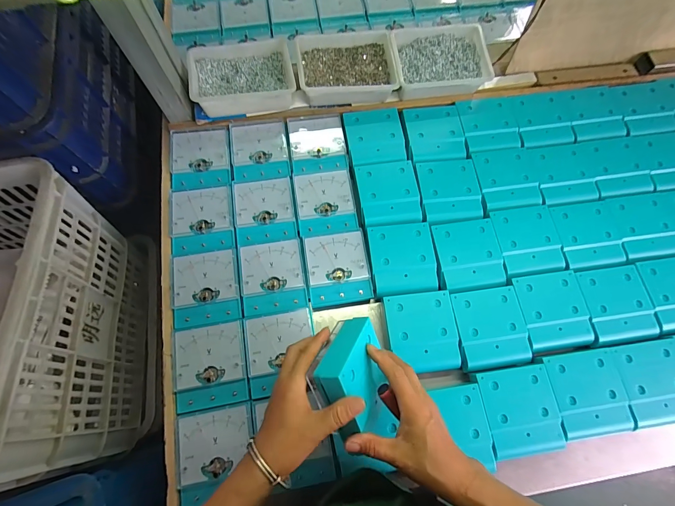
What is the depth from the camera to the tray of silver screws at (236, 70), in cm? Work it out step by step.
Opposite edges: (188, 85), (293, 74)
Physical size across the view ~ 19.2 cm
Apparent size = sqrt((293 - 188)**2 + (85 - 74)**2) = 106 px
Focal length ~ 320 px
Distance from the camera = focal length * physical size / apparent size = 320 * 19.2 / 106 = 58.0 cm
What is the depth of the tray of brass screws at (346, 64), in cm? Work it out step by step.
Opposite edges: (297, 68), (395, 69)
Physical size across the view ~ 18.0 cm
Apparent size = sqrt((395 - 297)**2 + (69 - 68)**2) = 98 px
Distance from the camera = focal length * physical size / apparent size = 320 * 18.0 / 98 = 58.8 cm
